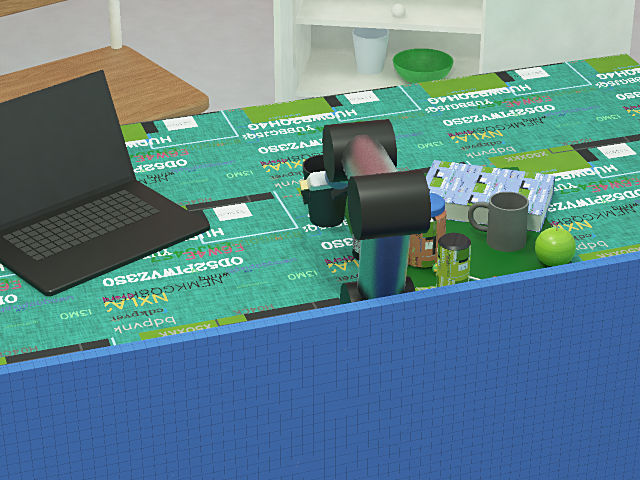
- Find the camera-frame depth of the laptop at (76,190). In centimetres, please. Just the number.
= 293
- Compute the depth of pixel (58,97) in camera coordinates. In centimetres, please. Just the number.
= 291
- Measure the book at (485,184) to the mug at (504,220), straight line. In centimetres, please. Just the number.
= 18
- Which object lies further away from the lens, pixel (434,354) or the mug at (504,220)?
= mug at (504,220)
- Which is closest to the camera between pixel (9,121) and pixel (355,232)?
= pixel (355,232)
